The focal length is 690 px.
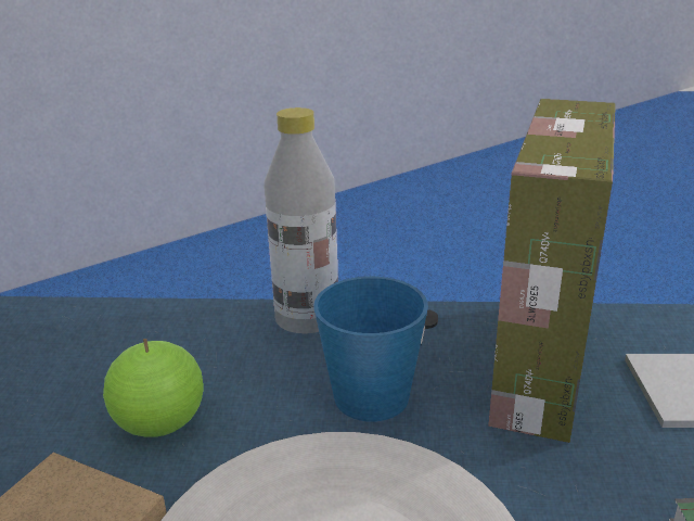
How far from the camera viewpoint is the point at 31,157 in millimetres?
2382

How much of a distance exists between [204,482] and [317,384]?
5.41 inches

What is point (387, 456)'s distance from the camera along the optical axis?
1.519ft

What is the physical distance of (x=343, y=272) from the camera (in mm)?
2555

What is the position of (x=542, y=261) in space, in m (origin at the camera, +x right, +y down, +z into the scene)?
(0.122, 0.000, 0.434)

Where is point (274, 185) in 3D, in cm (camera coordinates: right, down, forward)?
(-5.9, -6.1, 56.4)

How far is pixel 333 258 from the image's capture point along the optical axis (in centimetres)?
60.4

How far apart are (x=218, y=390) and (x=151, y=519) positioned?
5.87 inches

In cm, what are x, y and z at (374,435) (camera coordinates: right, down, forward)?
(1.9, 12.0, 47.7)

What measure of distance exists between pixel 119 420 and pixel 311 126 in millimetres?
264

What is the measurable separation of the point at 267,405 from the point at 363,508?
12.9cm

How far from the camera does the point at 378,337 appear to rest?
0.465 m

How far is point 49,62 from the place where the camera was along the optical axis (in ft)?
7.560

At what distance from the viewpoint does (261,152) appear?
292.6 cm

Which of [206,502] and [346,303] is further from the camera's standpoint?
[346,303]

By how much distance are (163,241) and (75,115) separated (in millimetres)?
611

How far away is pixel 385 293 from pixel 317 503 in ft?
0.548

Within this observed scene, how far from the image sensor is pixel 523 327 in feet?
1.509

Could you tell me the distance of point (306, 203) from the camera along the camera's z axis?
563 millimetres
